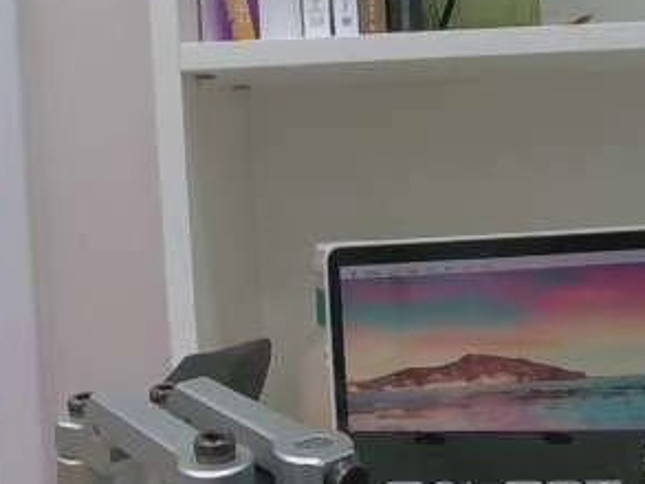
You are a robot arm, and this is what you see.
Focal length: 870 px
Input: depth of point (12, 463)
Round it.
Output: 0.88 m
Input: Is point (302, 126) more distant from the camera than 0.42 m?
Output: Yes
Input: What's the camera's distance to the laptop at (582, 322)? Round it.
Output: 0.51 m
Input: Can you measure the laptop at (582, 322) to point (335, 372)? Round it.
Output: 0.15 m
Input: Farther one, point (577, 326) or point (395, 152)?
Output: Point (395, 152)
